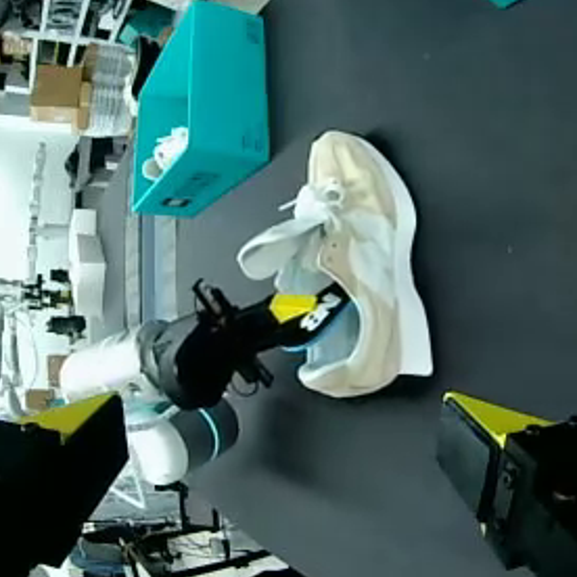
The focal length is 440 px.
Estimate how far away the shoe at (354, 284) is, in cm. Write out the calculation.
Physical size ≈ 20.3 cm
Endpoints: (303, 188), (401, 373)
Size in pixels = √((401 - 303)² + (373 - 188)²) = 209 px
Distance = focal length · physical size / size in pixels = 440 · 20.3 / 209 = 42.7 cm
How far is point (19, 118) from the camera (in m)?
4.263
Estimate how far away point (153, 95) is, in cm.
97.4
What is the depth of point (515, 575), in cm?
26.9
